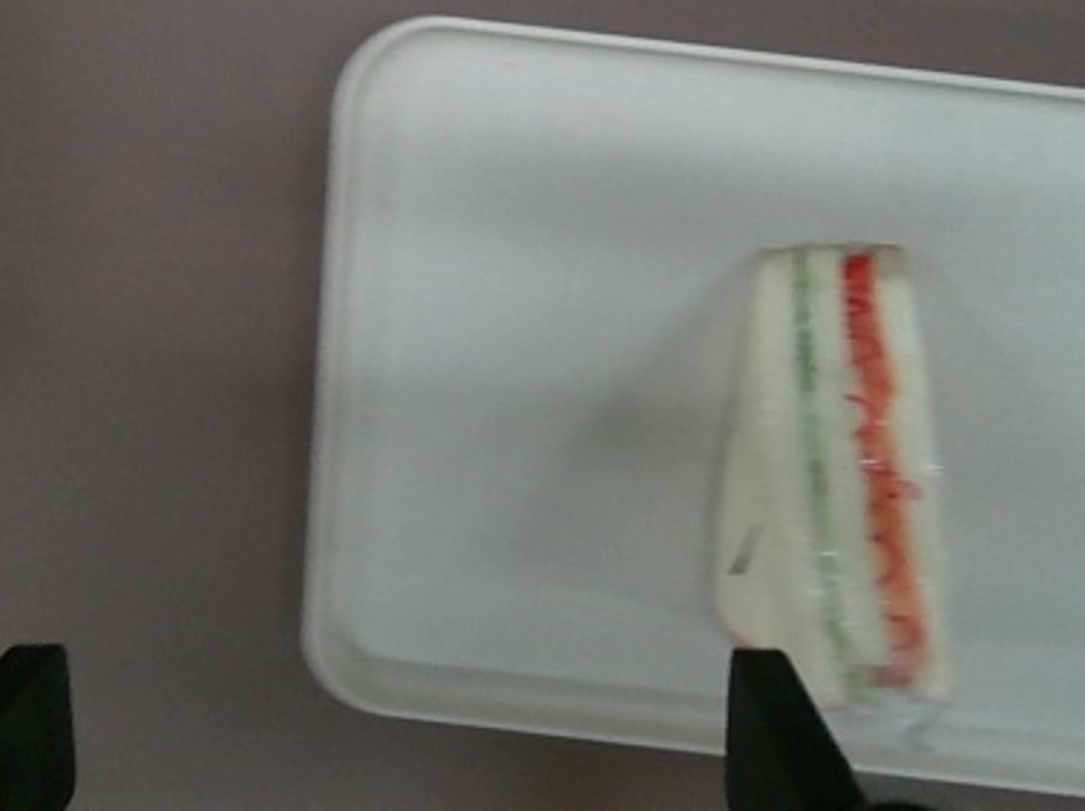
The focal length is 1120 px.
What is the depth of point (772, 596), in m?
0.354
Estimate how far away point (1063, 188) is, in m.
0.368
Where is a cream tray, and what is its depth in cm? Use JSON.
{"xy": [542, 346], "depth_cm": 39.6}
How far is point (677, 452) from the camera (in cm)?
40.5
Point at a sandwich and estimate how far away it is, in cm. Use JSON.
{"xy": [844, 475], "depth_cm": 33.4}
